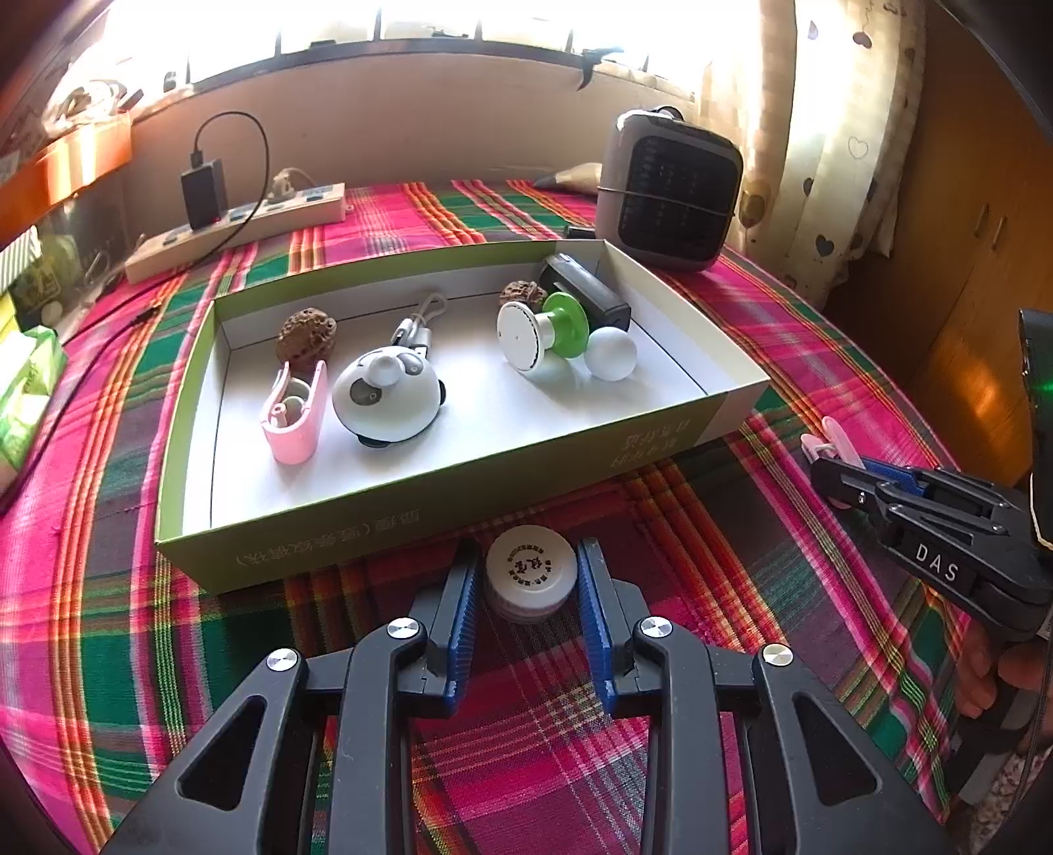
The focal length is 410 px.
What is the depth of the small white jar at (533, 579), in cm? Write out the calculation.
Physical size ≈ 2.8 cm
Edge pixels: (525, 525), (539, 619)
Apparent size = √((539 - 525)² + (619 - 525)²) = 95 px
Depth = focal length · physical size / apparent size = 410 · 2.8 / 95 = 12.1 cm
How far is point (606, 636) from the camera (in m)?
0.08
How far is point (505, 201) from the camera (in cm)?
39.6
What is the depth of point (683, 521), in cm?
15.0
